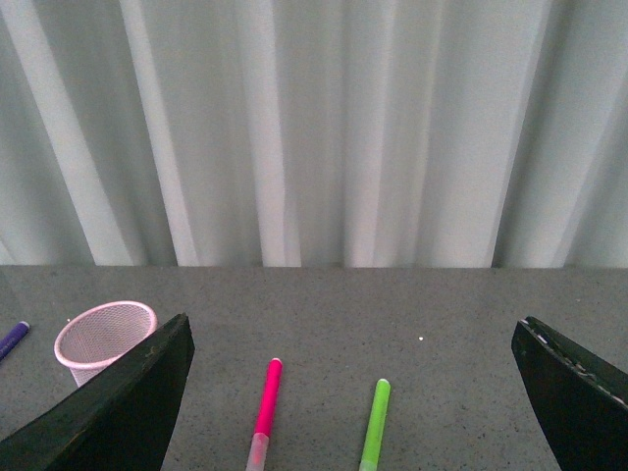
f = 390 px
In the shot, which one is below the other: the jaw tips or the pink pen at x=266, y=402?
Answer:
In the shot, the pink pen at x=266, y=402 is below the jaw tips.
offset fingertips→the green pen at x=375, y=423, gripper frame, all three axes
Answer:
Should be 5 centimeters right, 28 centimeters down and 17 centimeters forward.
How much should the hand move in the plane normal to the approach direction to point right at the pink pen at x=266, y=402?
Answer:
6 centimeters left and 28 centimeters down.
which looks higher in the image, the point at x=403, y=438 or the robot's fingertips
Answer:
In the image, the robot's fingertips appear higher than the point at x=403, y=438.
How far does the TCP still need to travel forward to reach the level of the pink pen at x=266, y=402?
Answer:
Close to 19 centimeters.
